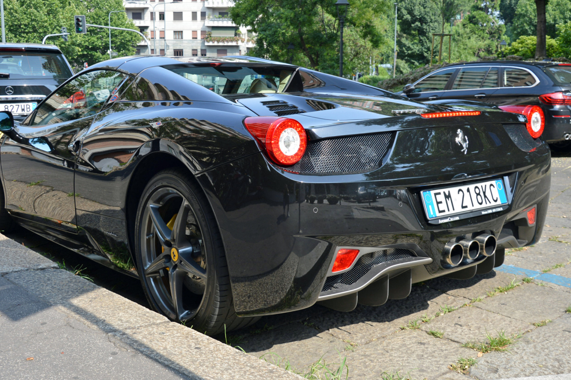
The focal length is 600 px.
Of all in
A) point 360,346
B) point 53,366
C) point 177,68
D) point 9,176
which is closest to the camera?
point 53,366

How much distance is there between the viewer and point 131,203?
3047mm

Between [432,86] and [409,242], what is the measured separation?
8.80m

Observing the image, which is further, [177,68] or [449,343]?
[177,68]

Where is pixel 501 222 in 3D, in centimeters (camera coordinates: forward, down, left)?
(286, 15, -101)

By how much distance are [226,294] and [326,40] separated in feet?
123

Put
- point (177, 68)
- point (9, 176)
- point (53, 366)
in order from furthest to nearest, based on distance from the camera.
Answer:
point (9, 176), point (177, 68), point (53, 366)

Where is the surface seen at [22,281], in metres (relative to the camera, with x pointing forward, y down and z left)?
(3.19, 0.49, 1.40)

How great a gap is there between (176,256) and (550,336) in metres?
1.71

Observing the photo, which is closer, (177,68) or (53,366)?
(53,366)

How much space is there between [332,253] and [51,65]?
6.44 metres

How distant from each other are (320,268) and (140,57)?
6.18ft

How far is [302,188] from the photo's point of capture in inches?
89.8

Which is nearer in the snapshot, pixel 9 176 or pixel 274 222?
pixel 274 222

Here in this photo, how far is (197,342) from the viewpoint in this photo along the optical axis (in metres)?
2.40

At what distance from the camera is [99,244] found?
331 cm

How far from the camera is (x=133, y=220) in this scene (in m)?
3.07

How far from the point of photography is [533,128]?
3.40m

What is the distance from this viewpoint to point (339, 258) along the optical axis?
2405 mm

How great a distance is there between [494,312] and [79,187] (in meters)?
2.31

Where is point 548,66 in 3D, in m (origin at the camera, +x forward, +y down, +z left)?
(10.04, -2.03, -4.32)

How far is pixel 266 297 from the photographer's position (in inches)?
94.4

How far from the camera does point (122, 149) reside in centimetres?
301
